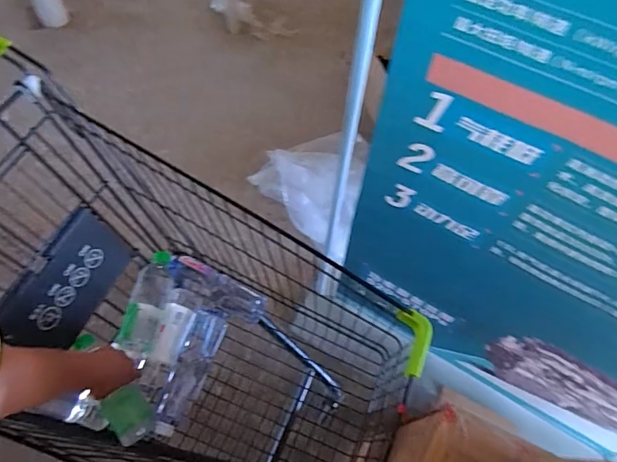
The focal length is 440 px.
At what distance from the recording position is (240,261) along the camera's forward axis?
81.3cm

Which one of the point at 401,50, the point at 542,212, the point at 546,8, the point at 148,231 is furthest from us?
the point at 148,231

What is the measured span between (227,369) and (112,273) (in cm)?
27.9

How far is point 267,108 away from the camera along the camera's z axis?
1712 mm

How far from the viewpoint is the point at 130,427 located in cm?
76.4

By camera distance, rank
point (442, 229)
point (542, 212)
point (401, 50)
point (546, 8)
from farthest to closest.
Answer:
point (442, 229), point (542, 212), point (401, 50), point (546, 8)

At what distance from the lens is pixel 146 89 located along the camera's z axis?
1.77 metres

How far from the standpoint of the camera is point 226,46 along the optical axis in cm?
190.5

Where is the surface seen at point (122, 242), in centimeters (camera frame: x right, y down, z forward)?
(-34.1, 2.2, 80.7)

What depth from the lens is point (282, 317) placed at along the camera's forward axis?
87.8cm

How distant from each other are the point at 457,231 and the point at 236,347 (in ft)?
1.54

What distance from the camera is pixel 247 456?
0.77 m

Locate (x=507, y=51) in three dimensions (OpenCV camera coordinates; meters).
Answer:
(0.205, -0.185, 0.453)

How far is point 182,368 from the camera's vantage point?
832mm

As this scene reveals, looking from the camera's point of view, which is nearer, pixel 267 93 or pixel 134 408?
pixel 134 408

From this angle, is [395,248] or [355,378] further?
[395,248]

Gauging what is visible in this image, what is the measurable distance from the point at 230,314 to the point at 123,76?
1346 millimetres

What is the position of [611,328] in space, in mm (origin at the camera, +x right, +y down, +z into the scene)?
(481, 155, 700)

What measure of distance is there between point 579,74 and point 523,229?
26.1 centimetres

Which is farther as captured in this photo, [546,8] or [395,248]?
[395,248]

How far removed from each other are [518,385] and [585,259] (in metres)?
0.57

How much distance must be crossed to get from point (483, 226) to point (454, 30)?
32.2 centimetres

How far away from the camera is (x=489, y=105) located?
1.691 feet
